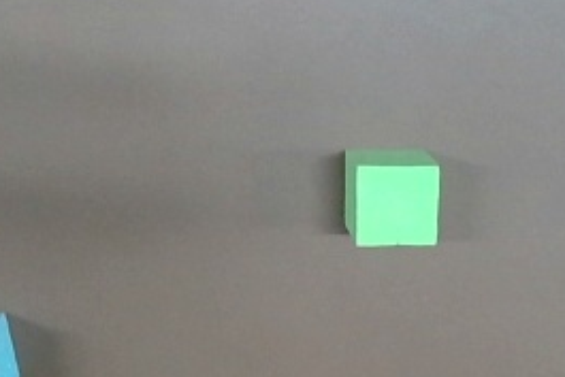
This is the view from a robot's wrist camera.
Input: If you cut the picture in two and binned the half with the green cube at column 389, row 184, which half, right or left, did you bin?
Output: Right.
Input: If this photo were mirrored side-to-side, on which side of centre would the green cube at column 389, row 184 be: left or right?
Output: Left.
